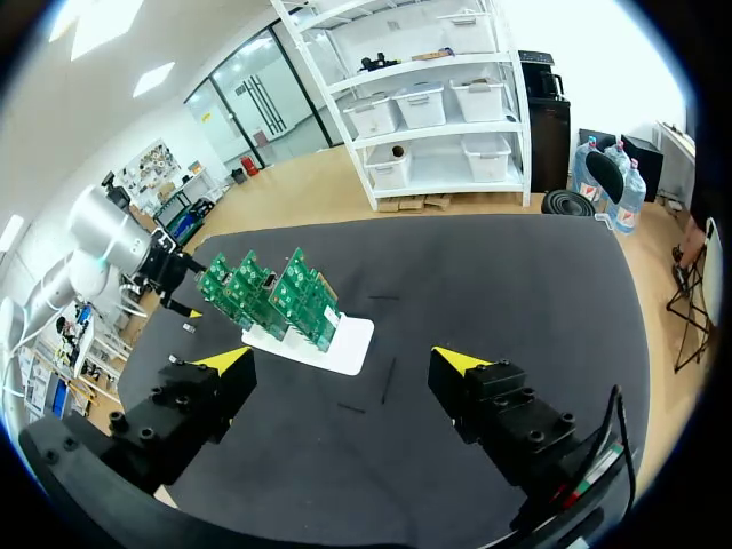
- Say whether the surface at (397, 284) is located less than 160 millimetres from the camera that shot this. Return a boolean.
- False
- For the white holder seen at (336, 344) and the surface at (468, 101), whose distance to the camera is larger? Answer in a sentence.
- Seen from the camera, of the white holder seen at (336, 344) and the surface at (468, 101) the further one is the surface at (468, 101).
- How far is the white holder seen at (336, 344) away from the surface at (468, 101) (millimeters)? Answer in a sentence.
- The distance from the white holder seen at (336, 344) to the surface at (468, 101) is 1345 millimetres.
- Work out how far the surface at (389, 357) is from the camera's viewpoint. In millimeters, please. Answer in a sentence.
- Measured from the camera, the surface at (389, 357) is 277 millimetres away.
- closest to cam between the surface at (189, 356) and the surface at (289, 280)? Answer in a sentence.
- Of the surface at (289, 280) and the surface at (189, 356), the one nearer the lens is the surface at (289, 280).
- Report the depth value at the surface at (219, 200). In millimeters, please. Answer in a sentence.
- The z-distance from the camera to the surface at (219, 200) is 3907 millimetres.
- Can you tell how far the surface at (492, 335) is from the camera (millimeters)? Answer in a sentence.
- The depth at the surface at (492, 335) is 241 millimetres.
- How far apart are the surface at (397, 284) and the surface at (189, 356) in real space, point to point (millimeters)? Answer in a sentence.
- Going straight from the surface at (397, 284) to the surface at (189, 356) covers 451 millimetres.
